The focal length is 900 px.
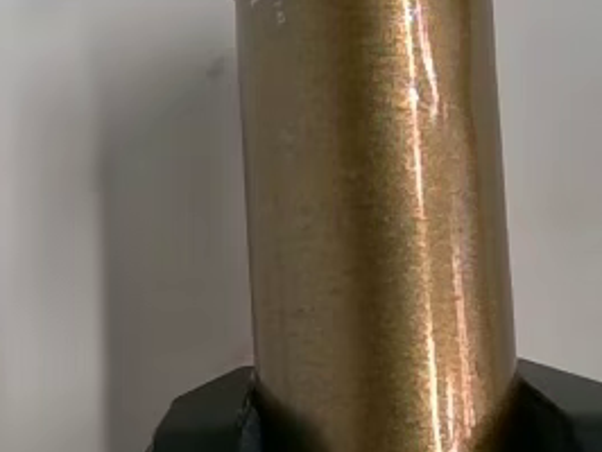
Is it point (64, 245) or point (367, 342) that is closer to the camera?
point (367, 342)

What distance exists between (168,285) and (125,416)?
20mm

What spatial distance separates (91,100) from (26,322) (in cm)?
3.6

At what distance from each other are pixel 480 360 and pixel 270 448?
2.0 cm

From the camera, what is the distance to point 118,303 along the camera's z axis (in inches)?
5.15

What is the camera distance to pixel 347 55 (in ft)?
0.27

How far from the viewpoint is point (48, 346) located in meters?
0.13

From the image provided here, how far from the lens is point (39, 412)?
0.13 meters

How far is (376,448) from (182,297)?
0.200ft

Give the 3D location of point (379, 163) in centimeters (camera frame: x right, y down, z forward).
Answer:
(0.7, -0.5, 8.1)

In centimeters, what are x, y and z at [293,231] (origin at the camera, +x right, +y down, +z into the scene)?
(-0.1, 0.1, 8.3)

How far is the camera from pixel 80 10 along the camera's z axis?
0.14 metres

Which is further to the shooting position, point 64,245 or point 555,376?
point 64,245

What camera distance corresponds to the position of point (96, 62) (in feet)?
0.47

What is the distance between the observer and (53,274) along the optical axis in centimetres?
13.3

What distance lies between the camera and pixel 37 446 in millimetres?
125

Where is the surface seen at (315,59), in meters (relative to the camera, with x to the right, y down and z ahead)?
(0.001, -0.015, 0.083)

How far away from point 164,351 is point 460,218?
61mm

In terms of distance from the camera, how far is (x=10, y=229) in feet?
0.45
